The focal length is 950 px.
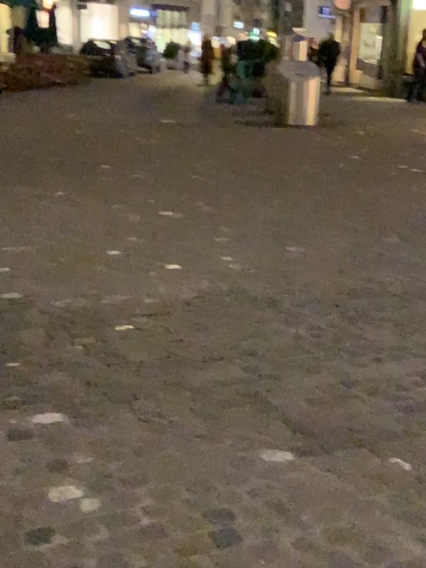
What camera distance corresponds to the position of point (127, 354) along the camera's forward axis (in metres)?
3.83

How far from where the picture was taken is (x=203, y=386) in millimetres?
3491

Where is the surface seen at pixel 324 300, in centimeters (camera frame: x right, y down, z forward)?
(53, 8, 454)

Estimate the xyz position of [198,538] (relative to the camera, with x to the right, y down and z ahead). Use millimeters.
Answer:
(-36, 660, 2455)

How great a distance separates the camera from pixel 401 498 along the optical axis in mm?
2654

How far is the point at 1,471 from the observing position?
283cm

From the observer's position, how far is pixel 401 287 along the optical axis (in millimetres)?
4776

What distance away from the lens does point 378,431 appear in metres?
3.09

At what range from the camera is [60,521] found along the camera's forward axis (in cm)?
254

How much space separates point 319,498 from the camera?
2.66 meters

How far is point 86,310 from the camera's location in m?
4.43
